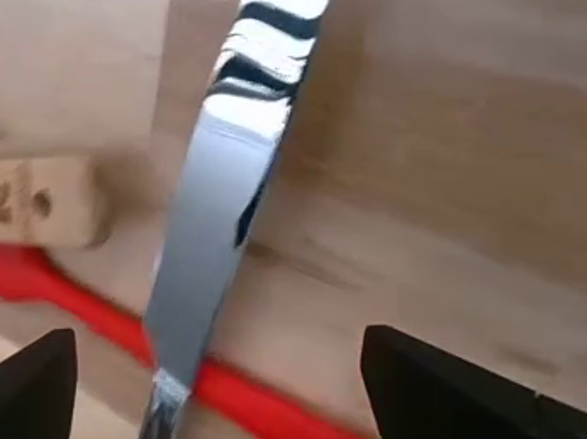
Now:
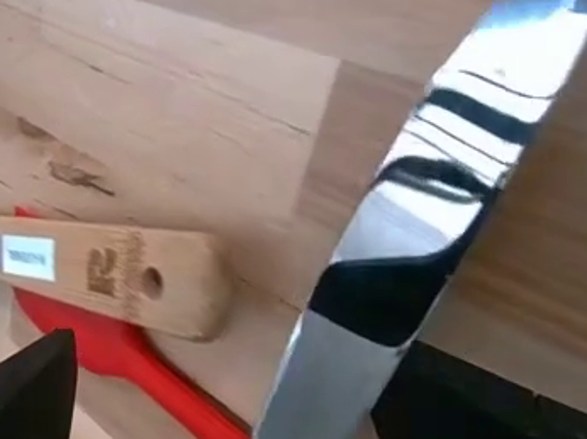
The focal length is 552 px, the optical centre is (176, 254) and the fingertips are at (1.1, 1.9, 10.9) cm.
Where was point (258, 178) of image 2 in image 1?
[120, 102]
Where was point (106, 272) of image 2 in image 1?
[2, 203]
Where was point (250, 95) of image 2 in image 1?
[103, 31]
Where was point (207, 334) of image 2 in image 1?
[93, 240]
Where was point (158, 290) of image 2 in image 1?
[48, 209]
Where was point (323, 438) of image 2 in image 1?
[198, 317]
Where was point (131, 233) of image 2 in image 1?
[19, 164]
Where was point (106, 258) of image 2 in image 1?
[1, 191]
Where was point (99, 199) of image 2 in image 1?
out of view
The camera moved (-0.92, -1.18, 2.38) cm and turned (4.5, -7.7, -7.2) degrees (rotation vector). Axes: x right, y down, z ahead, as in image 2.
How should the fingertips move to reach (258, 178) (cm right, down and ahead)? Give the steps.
Same point in image 1: (120, 102)
Lens distortion: small
With the camera's turn undone = (120, 102) rotated by (-4.5, 7.7, 7.2) degrees = (211, 147)
Parallax in x = 211 - 258 = -47 px
Pixels from centre = 211 - 176 = 35 px
Depth = (focal length · move right - pixels from centre · move ahead) / parallax = (552 · (-0.92) - 35 · 2.38) / (-47) = (-507.84 - 83.3) / (-47) = -591.14 / (-47) = 12.6 cm
Right of the camera = (x - centre x) · depth / focal length = (258 - 176) · 12.6 / 552 = 1.9 cm
Down from the camera = (y - centre y) · depth / focal length = (178 - 254) · 12.6 / 552 = -1.7 cm
Offset = (right, down, depth) - fingertips = (1.9, -1.7, 12.6) - (1.1, 1.9, 10.9) = (0.8, -3.6, 1.7) cm
Between the fingers? no
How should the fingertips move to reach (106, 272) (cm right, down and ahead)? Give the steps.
Same point in image 1: (2, 203)
Lens distortion: small
With the camera's turn undone = (2, 203) rotated by (-4.5, 7.7, 7.2) degrees = (86, 231)
Parallax in y = 231 - 272 = -41 px
Pixels from centre = 231 - 254 = -23 px
Depth = (focal length · move down - pixels from centre · move ahead) / parallax = (552 · (-1.18) - (-23) · 2.38) / (-41) = (-651.36 - (-54.74)) / (-41) = -596.62 / (-41) = 14.6 cm
Right of the camera = (x - centre x) · depth / focal length = (106 - 176) · 14.6 / 552 = -1.9 cm
Down from the camera = (y - centre y) · depth / focal length = (272 - 254) · 14.6 / 552 = 0.5 cm
Offset = (right, down, depth) - fingertips = (-1.9, 0.5, 14.6) - (1.1, 1.9, 10.9) = (-3.0, -1.4, 3.7) cm
Between the fingers? no
